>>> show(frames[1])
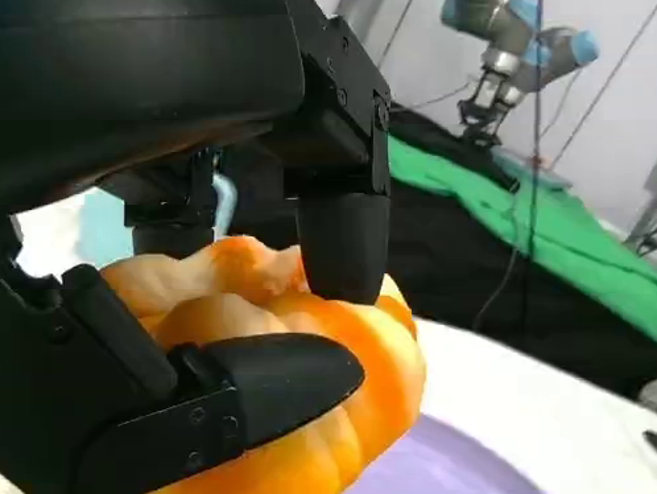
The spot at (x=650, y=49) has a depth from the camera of 179.7 cm.
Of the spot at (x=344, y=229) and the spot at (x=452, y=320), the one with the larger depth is the spot at (x=452, y=320).
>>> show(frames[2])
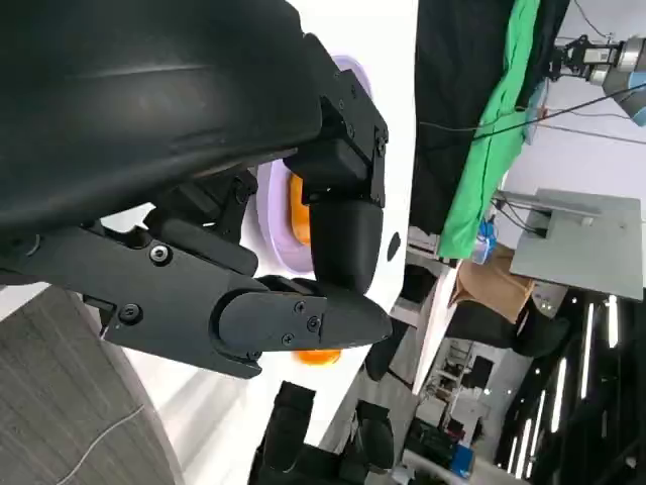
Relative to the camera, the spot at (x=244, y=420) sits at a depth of 42.4 cm.
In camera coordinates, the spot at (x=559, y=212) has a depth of 141.3 cm.
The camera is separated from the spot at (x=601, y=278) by 116.1 cm.
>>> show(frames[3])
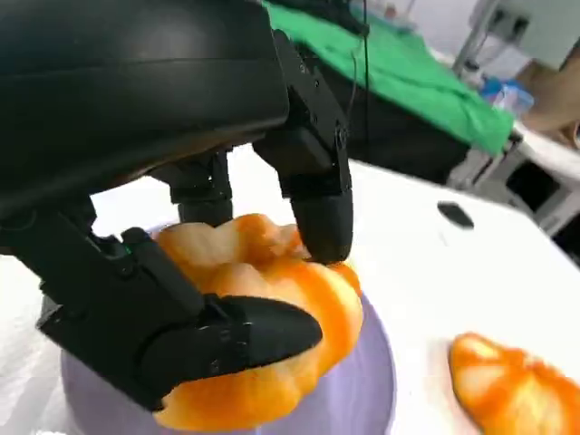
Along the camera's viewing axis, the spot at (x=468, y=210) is 55.5 cm out.
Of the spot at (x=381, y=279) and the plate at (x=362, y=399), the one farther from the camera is the spot at (x=381, y=279).
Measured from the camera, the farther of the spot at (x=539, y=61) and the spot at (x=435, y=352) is the spot at (x=539, y=61).
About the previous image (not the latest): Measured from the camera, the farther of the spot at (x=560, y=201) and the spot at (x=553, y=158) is the spot at (x=553, y=158).
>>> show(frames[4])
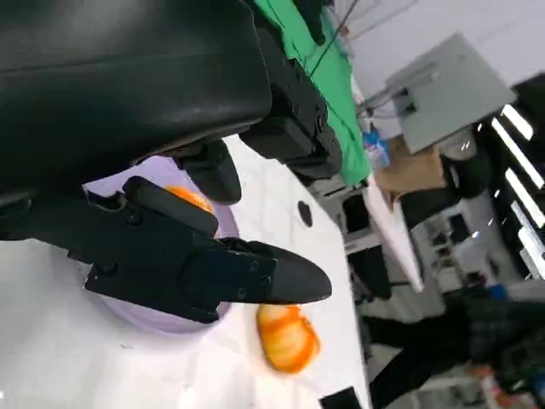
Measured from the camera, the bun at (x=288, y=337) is 39.2 cm away.
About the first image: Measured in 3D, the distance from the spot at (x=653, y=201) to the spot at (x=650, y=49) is 81.4 cm.
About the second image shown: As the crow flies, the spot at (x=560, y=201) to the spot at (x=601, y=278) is 37.5 cm.
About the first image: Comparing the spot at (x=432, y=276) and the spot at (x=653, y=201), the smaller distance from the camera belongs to the spot at (x=432, y=276).
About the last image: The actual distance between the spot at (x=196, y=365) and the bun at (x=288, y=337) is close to 12.4 cm.
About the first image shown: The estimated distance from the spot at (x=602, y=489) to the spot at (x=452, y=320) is 36.7 cm.
